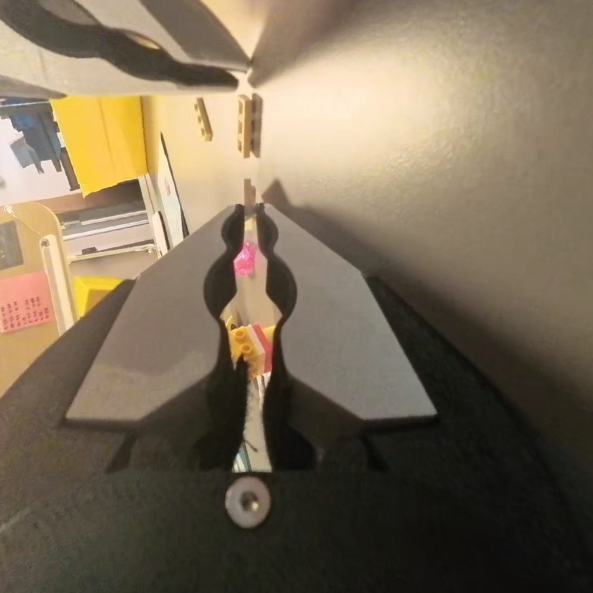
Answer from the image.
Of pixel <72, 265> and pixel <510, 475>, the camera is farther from pixel <72, 265>.
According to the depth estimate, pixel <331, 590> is 4.9 centimeters from the camera.
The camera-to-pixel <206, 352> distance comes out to 7.6 centimeters.
